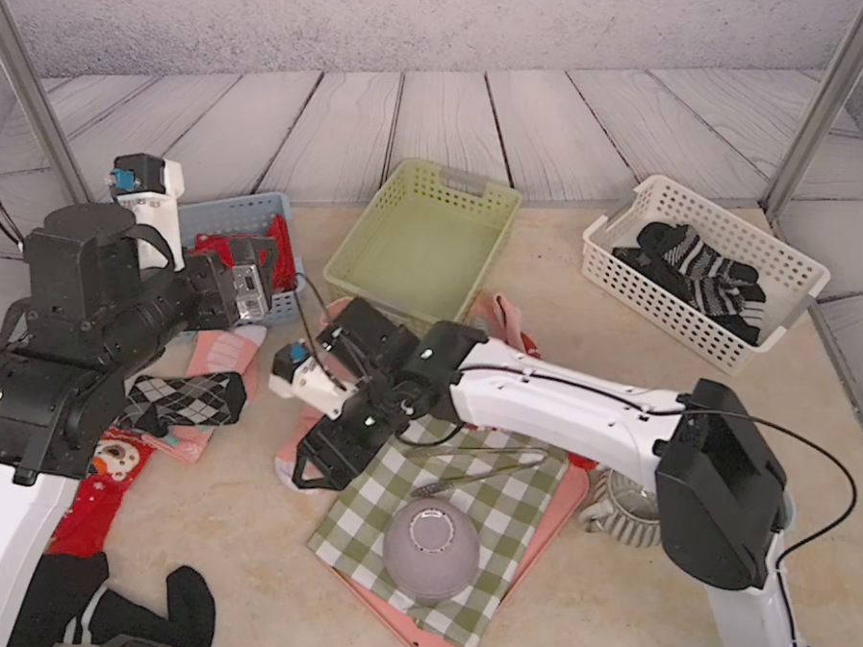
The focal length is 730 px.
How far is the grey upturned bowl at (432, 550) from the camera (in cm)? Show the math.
Actual span ≈ 11.5 cm
Edges: (382, 550), (482, 550)
Span in pixels = 482 − 382 = 100 px
Distance from the camera = focal length × actual span ÷ span in pixels = 730 × 11.5 ÷ 100 = 84.0 cm
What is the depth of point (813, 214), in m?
1.18
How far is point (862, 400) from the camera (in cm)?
104.4
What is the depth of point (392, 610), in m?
0.81
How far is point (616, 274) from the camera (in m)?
1.07
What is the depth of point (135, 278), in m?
0.48
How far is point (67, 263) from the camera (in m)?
0.44
